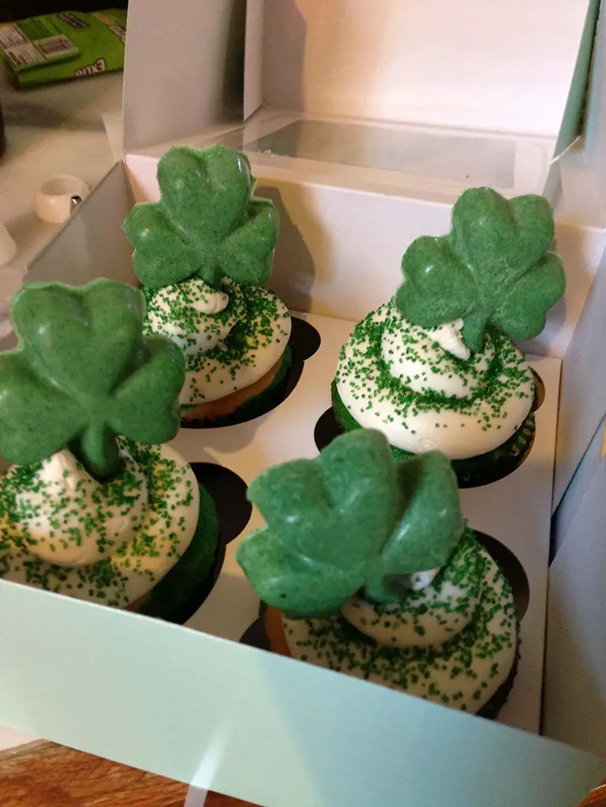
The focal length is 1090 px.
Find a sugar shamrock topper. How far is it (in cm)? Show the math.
Position in the image: (349, 526)
Edge pixels: (241, 566), (455, 485)
Size in the image = √((455 - 241)² + (566 - 485)²) = 229 px
Real size ≈ 6.0 cm
Distance = focal length · real size / size in the image = 1090 · 6.0 / 229 = 28.6 cm
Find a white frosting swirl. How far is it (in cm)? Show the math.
Position in the image: (424, 666)
Edge pixels: (293, 656), (516, 646)
Size in the image = √((516 - 293)² + (656 - 646)²) = 223 px
Real size ≈ 6.6 cm
Distance = focal length · real size / size in the image = 1090 · 6.6 / 223 = 32.3 cm
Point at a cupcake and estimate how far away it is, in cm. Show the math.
Position in the image: (458, 340)
Edge pixels: (407, 457), (516, 198)
Size in the image = √((516 - 407)² + (457 - 198)²) = 281 px
Real size ≈ 9.7 cm
Distance = focal length · real size / size in the image = 1090 · 9.7 / 281 = 37.6 cm
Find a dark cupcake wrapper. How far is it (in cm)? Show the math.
Position in the image: (467, 466)
Edge pixels: (336, 421), (522, 461)
Size in the image = √((522 - 336)² + (461 - 421)²) = 190 px
Real size ≈ 7.0 cm
Distance = focal length · real size / size in the image = 1090 · 7.0 / 190 = 40.2 cm
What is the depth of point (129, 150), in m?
0.44
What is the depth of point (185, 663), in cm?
27.3
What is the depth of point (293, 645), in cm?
32.8
